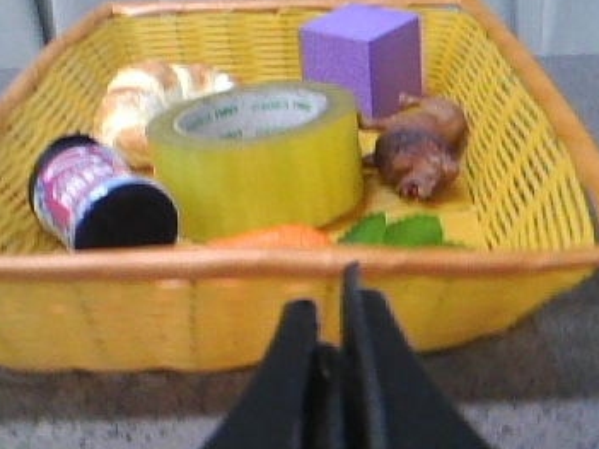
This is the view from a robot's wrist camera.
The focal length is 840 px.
TCP to the small can along tool axis (meters): 0.230
the tape depth along approach from the gripper tips (meters): 0.265
the purple cube separation from fingertips (meters): 0.421
the yellow basket @ <28, 313> sideways distance from gripper (meters; count right as positive): -0.103
the tape sideways distance from gripper (meters; positive means right): -0.032
jaw tips to the yellow basket @ <28, 313> forward along the approach axis (meters): 0.147
the small can horizontal side vs hand: left
